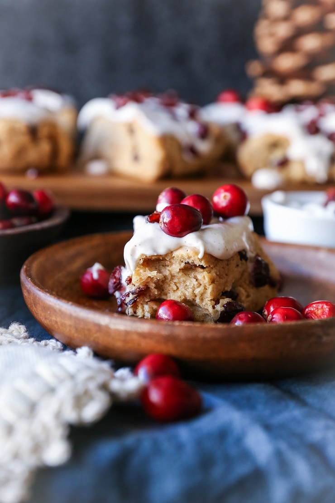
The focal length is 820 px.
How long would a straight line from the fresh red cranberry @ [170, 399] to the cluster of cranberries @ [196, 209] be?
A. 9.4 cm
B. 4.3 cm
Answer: A.
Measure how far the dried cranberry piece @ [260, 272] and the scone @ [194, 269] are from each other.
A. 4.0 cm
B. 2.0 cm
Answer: A.
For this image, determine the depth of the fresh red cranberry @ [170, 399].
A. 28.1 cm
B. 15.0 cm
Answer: A.
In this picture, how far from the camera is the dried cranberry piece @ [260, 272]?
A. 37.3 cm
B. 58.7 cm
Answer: A.
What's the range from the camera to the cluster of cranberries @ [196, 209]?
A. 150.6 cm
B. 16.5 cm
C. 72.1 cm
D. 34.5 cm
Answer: D.
